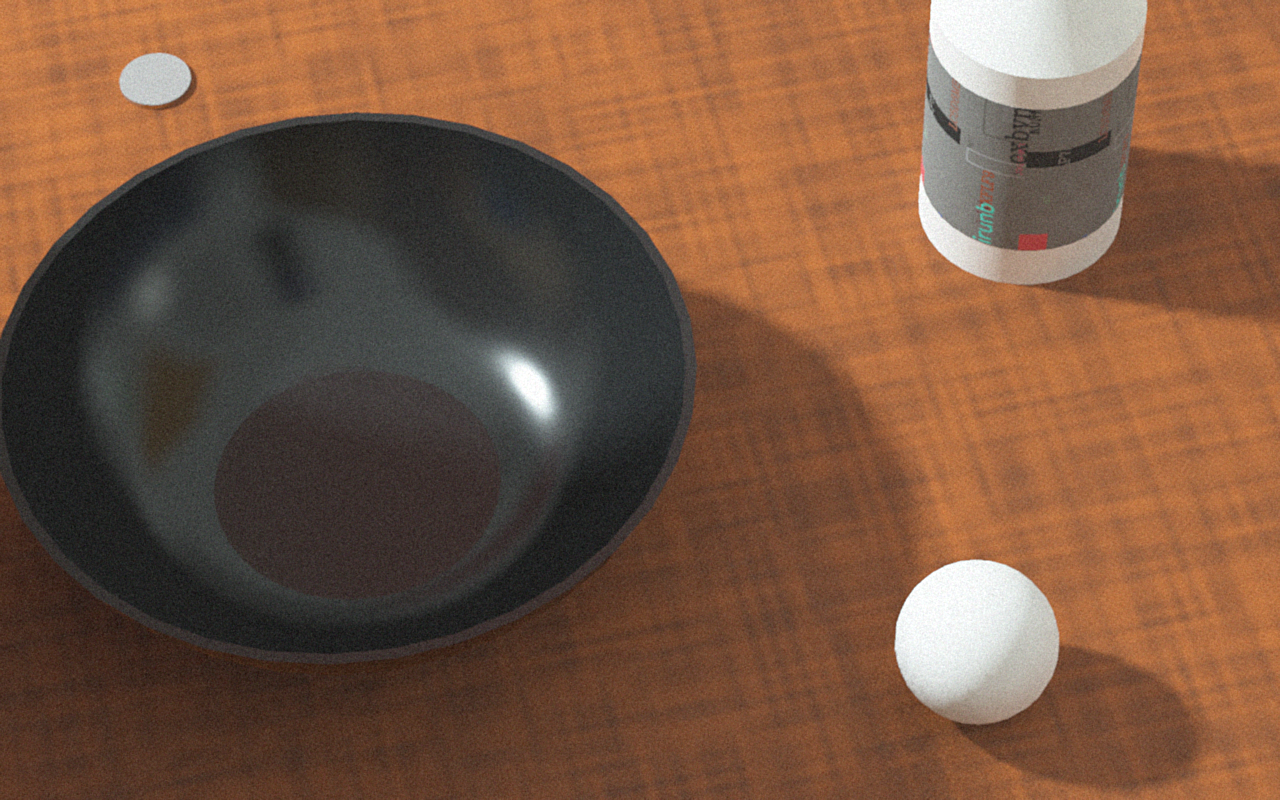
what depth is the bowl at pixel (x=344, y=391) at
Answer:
1067 mm.
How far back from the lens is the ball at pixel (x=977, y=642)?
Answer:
968 mm.
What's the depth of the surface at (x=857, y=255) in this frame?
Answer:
1101 mm.
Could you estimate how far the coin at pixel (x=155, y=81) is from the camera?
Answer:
1146 mm.
